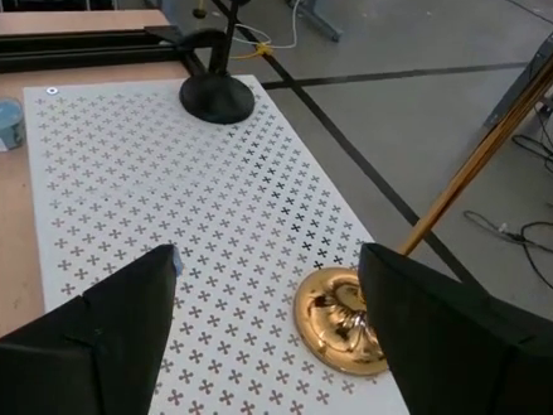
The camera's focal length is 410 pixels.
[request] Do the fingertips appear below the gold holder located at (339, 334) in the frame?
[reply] No.
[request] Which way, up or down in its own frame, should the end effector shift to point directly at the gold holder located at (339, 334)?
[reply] Shift down.
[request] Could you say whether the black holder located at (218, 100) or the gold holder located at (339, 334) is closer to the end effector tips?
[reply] The nearer one: the gold holder.
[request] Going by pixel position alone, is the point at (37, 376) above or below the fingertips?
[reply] In the camera image, the point at (37, 376) is below the fingertips.
